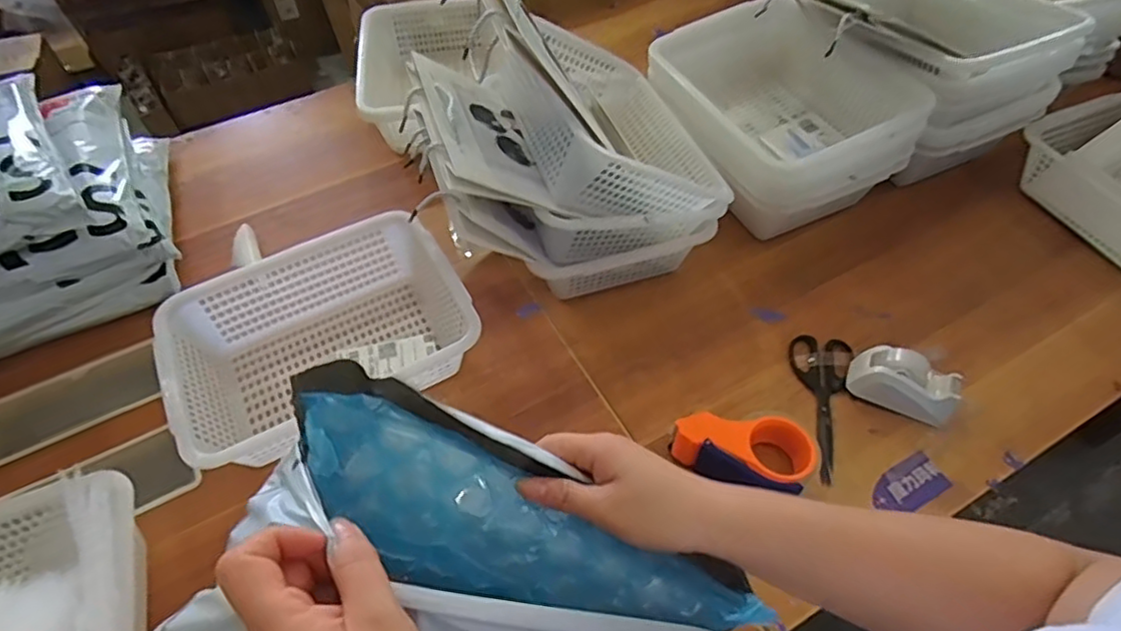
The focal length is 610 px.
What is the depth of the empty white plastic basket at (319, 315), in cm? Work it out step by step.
Endpoints: (163, 406), (458, 275)
Actual size ≈ 41.6 cm
Size in pixels = √((458 - 163)² + (406 - 275)²) = 323 px
Distance from the camera = focal length × actual size / size in pixels = 610 × 41.6 / 323 = 78.6 cm
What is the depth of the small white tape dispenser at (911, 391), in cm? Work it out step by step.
Endpoints: (850, 362), (960, 403)
Actual size ≈ 14.3 cm
Size in pixels = √((960 - 850)² + (403 - 362)²) = 117 px
Distance from the camera = focal length × actual size / size in pixels = 610 × 14.3 / 117 = 74.6 cm
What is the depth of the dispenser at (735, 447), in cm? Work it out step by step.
Endpoints: (672, 435), (818, 461)
Actual size ≈ 17.2 cm
Size in pixels = √((818 - 672)² + (461 - 435)²) = 148 px
Distance from the camera = focal length × actual size / size in pixels = 610 × 17.2 / 148 = 70.9 cm
